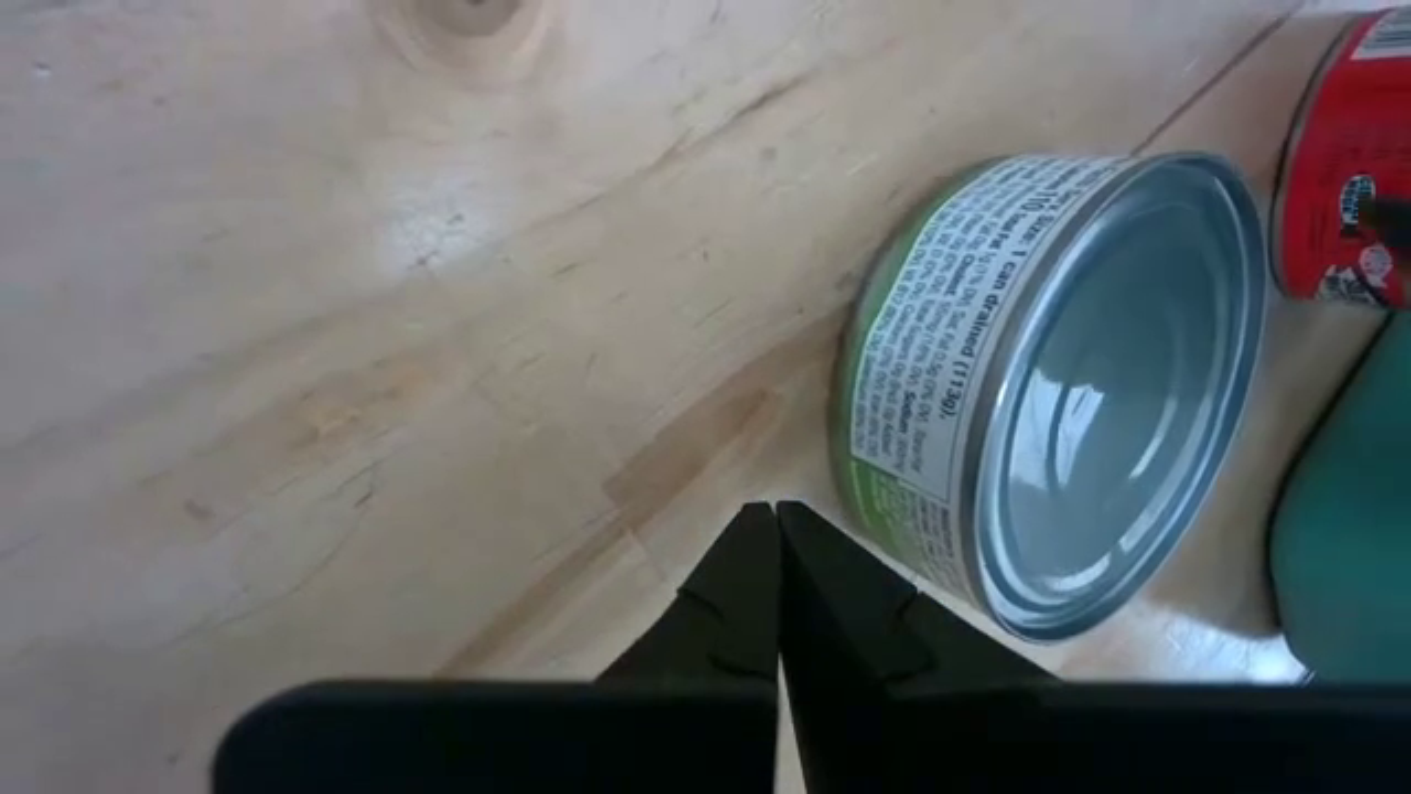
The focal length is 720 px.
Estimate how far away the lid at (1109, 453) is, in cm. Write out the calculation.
Actual size ≈ 7.8 cm
Edge pixels: (1078, 631), (1163, 158)
Size in pixels = √((1163 − 1078)² + (631 − 158)²) = 481 px
Distance from the camera = focal length × actual size / size in pixels = 720 × 7.8 / 481 = 11.7 cm
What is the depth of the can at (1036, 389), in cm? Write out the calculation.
Actual size ≈ 6.8 cm
Edge pixels: (959, 595), (1124, 160)
Size in pixels = √((1124 − 959)² + (595 − 160)²) = 465 px
Distance from the camera = focal length × actual size / size in pixels = 720 × 6.8 / 465 = 10.5 cm
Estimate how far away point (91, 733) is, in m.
0.078
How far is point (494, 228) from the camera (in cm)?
8.6
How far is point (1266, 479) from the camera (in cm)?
26.5
